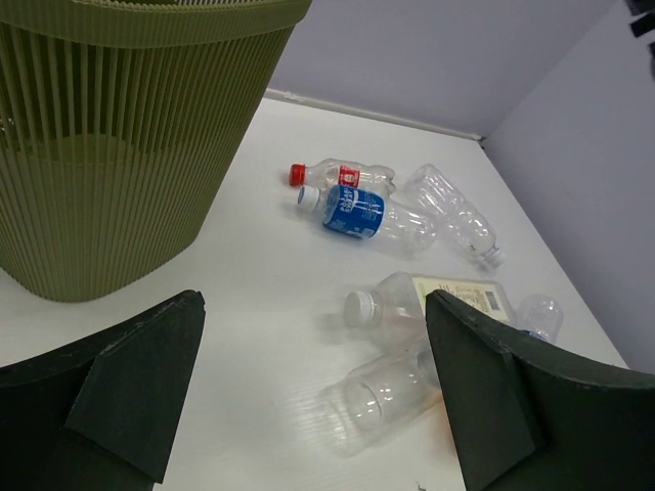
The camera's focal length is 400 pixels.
Give me the depth of the surface at 110,381.
=> The surface at 110,381 has a depth from the camera of 8.7 cm.
Say how far the surface at 388,249 is from the red-capped bottle @ 343,174.
=> distance from the surface at 388,249 to the red-capped bottle @ 343,174 is roughly 13.0 cm
I want to know how far the bin wall @ 113,153 is from the camera.
=> Measured from the camera, the bin wall @ 113,153 is 23.7 cm away.
Give the pixel coordinates of a white-capped bottle.
=> 394,304
